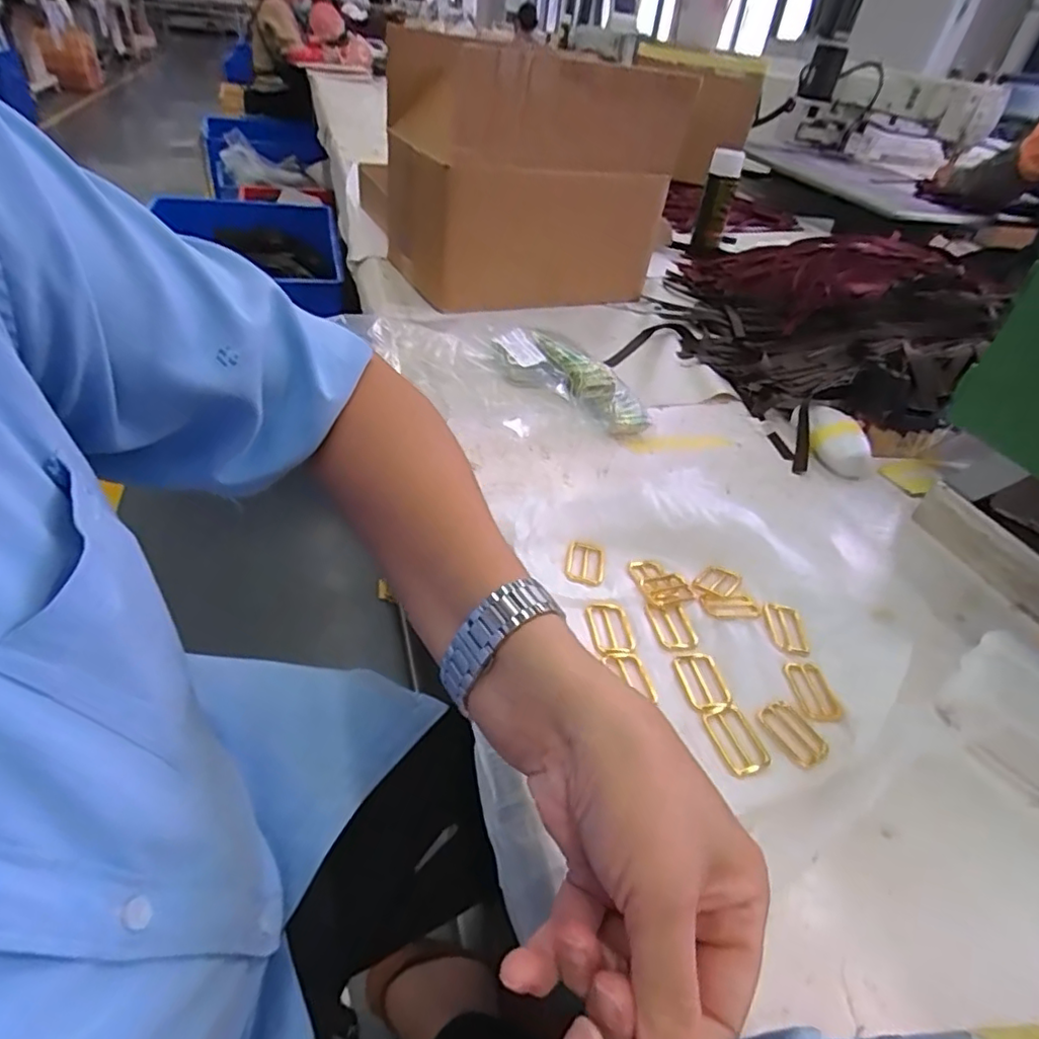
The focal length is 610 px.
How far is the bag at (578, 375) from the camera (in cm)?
72.3
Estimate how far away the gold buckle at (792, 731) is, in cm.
40.2
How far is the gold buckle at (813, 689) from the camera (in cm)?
42.7
